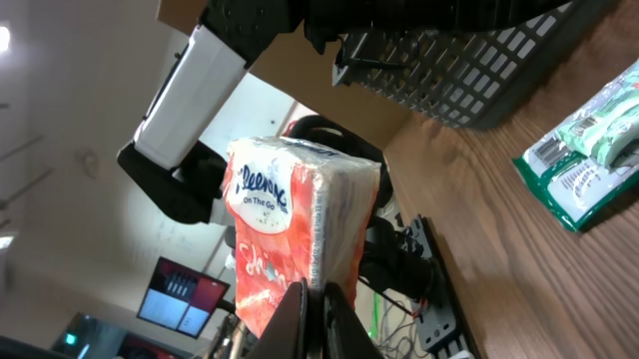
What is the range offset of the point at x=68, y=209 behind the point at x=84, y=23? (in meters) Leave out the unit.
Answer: 0.66
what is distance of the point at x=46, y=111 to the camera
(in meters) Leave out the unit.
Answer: 2.63
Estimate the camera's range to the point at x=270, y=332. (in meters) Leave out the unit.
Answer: 0.06
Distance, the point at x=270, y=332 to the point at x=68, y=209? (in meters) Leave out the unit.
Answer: 3.79
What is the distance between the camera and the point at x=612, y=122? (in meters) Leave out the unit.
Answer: 0.33
